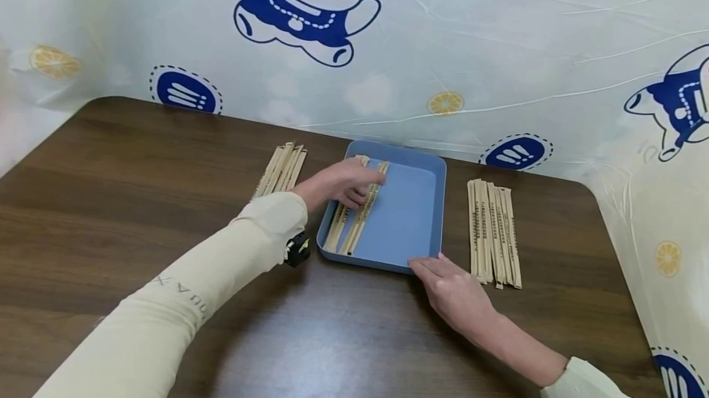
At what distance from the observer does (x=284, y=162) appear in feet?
2.143

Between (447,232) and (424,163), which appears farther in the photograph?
(424,163)

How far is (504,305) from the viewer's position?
0.508 meters

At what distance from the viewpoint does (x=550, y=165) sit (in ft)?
2.255

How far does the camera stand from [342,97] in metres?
0.632

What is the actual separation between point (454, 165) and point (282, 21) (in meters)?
0.425

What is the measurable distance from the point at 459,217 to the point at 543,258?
16.3cm

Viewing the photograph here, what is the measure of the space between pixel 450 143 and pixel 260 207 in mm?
438

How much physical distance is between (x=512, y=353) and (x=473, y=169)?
1.432 feet

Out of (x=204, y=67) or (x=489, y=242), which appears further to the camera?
(x=204, y=67)

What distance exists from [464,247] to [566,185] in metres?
0.336

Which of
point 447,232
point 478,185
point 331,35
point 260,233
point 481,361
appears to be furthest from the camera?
point 478,185

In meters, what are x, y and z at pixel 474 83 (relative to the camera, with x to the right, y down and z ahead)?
(0.193, -0.208, 0.548)

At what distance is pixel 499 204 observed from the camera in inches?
24.89

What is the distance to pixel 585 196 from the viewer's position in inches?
27.18

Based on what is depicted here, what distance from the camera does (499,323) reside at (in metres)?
0.404

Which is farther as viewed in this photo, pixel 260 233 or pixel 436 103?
pixel 436 103

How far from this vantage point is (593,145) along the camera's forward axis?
0.630 meters

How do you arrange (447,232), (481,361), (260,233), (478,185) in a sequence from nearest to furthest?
(260,233), (481,361), (447,232), (478,185)

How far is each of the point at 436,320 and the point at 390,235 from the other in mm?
163

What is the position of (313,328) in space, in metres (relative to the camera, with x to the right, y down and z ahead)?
(-0.053, 0.188, 0.467)

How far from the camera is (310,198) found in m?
0.435

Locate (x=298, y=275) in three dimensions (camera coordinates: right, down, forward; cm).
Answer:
(-7.9, 12.2, 51.5)
